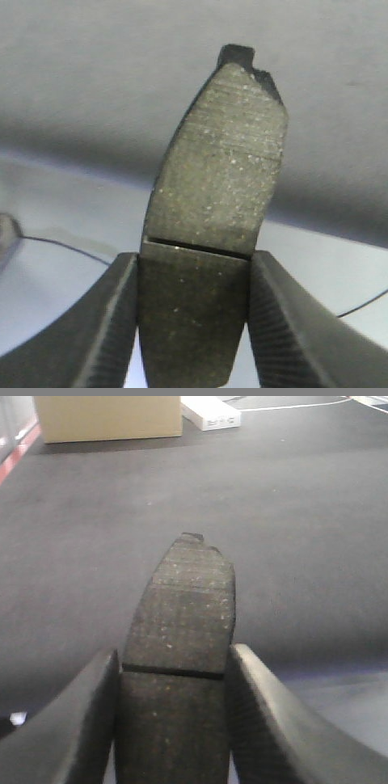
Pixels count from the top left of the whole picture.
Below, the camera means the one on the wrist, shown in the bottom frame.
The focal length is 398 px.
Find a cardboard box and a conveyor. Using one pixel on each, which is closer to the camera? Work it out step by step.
Cardboard box: pixel (107, 417), depth ≈ 124.7 cm
Conveyor: pixel (313, 518), depth ≈ 73.9 cm
Compare the depths: 73.9 < 124.7
Answer: conveyor
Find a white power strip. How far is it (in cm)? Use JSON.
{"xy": [209, 412], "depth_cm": 136.1}
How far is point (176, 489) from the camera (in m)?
0.90
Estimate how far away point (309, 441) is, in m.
1.17
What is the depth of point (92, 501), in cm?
86.0
